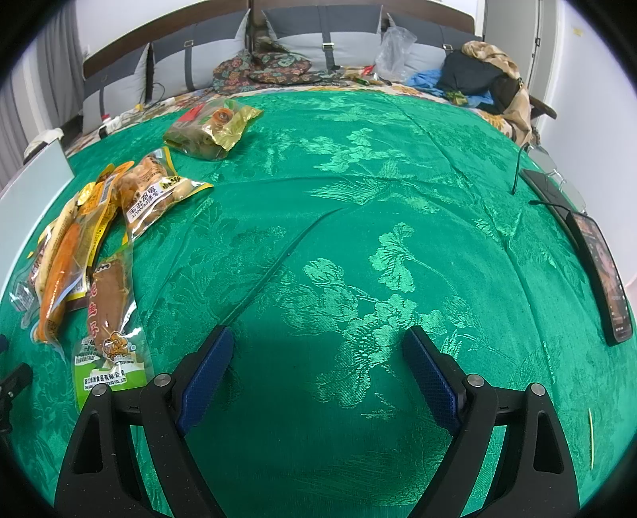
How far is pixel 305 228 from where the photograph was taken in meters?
0.159

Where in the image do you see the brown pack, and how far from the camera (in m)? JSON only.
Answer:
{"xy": [110, 311], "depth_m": 0.102}

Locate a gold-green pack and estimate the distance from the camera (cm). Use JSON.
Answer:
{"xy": [211, 128], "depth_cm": 20.0}

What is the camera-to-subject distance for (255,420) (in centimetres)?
9.1

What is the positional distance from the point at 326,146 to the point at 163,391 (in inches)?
9.64

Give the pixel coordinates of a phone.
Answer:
(605, 271)

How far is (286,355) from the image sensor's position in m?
0.110

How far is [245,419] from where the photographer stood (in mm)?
91

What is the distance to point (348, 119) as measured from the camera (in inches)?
11.44

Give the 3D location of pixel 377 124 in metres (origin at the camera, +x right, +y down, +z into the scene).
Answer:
(0.083, -0.185, 0.281)

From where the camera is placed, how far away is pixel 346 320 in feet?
0.395

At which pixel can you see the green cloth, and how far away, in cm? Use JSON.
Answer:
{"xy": [358, 199], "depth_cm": 17.8}

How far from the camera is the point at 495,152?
0.859 ft

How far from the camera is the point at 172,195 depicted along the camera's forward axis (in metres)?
0.168

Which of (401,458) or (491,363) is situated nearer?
(401,458)

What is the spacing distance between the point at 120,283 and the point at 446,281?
0.651 ft

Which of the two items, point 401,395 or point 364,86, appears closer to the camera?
point 401,395

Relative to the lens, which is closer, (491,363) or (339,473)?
(339,473)

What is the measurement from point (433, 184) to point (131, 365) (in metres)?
0.255

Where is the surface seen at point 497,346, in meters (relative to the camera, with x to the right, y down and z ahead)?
(0.103, 0.046, 0.105)

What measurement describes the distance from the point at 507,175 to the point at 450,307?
9.05 inches
